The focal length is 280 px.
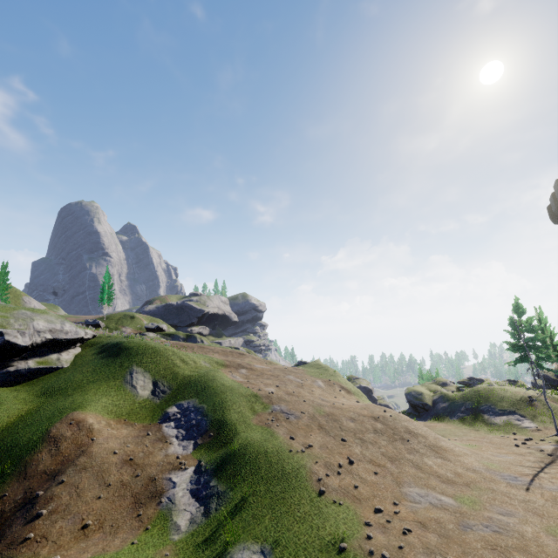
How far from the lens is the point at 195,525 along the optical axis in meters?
11.6

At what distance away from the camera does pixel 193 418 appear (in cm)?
1967

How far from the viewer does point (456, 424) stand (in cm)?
2653

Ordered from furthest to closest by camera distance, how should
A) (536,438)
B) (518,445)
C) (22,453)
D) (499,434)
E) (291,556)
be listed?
1. (499,434)
2. (536,438)
3. (518,445)
4. (22,453)
5. (291,556)

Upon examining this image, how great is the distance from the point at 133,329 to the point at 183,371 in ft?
103

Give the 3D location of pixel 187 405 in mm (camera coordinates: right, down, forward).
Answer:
(-6960, 9691, 21312)

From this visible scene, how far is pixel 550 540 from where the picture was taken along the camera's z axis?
9250 millimetres

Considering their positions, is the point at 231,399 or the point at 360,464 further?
the point at 231,399

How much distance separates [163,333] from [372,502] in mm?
45634

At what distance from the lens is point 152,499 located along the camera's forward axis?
1343 centimetres

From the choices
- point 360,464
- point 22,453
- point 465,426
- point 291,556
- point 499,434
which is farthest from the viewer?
point 465,426

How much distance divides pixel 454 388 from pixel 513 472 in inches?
1176

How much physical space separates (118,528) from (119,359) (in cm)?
1621

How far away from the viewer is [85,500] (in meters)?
13.1

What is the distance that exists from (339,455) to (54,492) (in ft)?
46.1

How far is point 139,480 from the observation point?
14.5 m

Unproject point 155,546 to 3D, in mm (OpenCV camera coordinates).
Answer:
(-4774, 10341, 10797)

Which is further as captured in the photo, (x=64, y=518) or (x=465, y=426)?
(x=465, y=426)

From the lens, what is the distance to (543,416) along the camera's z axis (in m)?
22.5

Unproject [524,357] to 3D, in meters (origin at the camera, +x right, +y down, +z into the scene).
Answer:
(31.61, 10.16, 35.94)

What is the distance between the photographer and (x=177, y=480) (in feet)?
47.2

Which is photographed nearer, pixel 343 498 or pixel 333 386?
pixel 343 498

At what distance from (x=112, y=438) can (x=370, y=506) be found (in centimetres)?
1524
